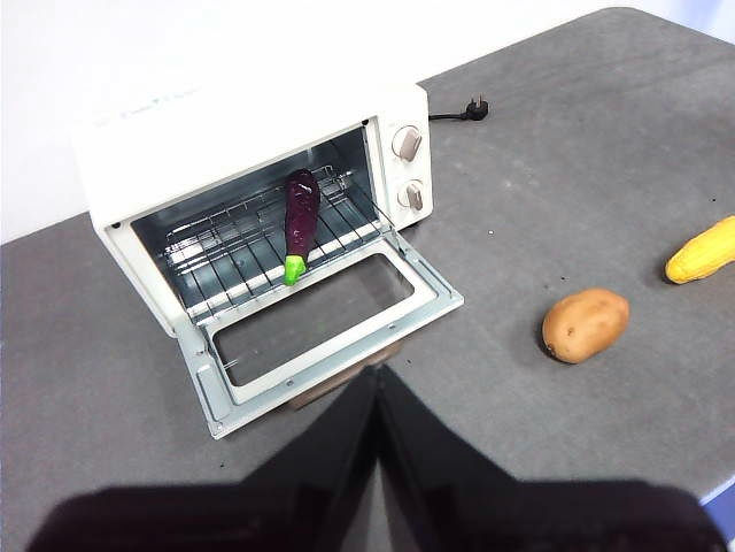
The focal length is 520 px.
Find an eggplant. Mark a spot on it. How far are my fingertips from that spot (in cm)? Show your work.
Where the fingertips would meet: pixel (380, 402), depth ≈ 12.3 cm
Eggplant: pixel (301, 220), depth ≈ 58.1 cm
Forward = object depth − fingertip depth = 58.1 − 12.3 = 45.8 cm
Right of the fingertips ≈ -8.4 cm
Down from the fingertips ≈ -9.3 cm
Straight-line distance = √(forward² + right² + down²) = √(45.8² + (-8.4)² + (-9.3)²) = 47.5 cm
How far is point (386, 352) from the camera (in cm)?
58.8
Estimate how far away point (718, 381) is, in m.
0.516
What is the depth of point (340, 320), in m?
0.627
